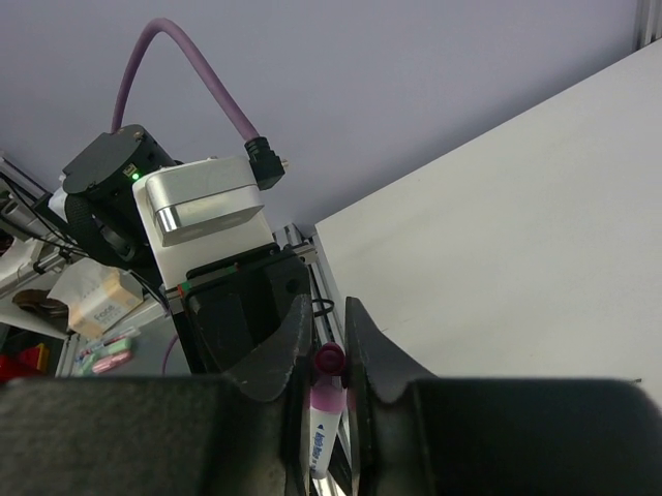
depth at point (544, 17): 65cm
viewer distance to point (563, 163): 62cm
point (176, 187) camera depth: 15cm
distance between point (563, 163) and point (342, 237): 37cm
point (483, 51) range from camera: 66cm
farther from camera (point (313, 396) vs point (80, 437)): point (313, 396)
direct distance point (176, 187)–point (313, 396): 9cm
